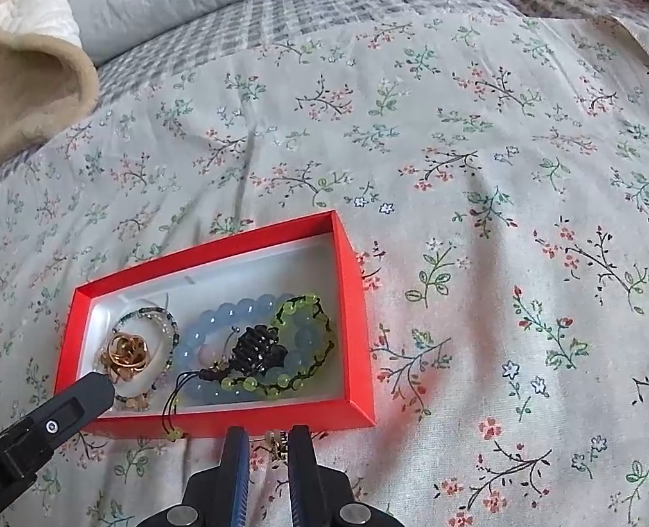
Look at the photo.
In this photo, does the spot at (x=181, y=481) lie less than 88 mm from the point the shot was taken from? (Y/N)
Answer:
N
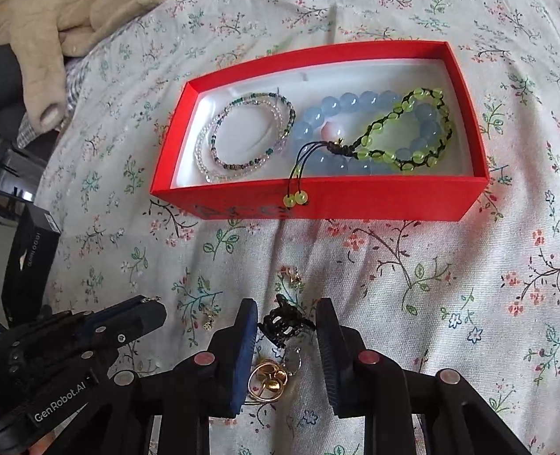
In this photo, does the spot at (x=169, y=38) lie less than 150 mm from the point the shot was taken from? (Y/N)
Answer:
N
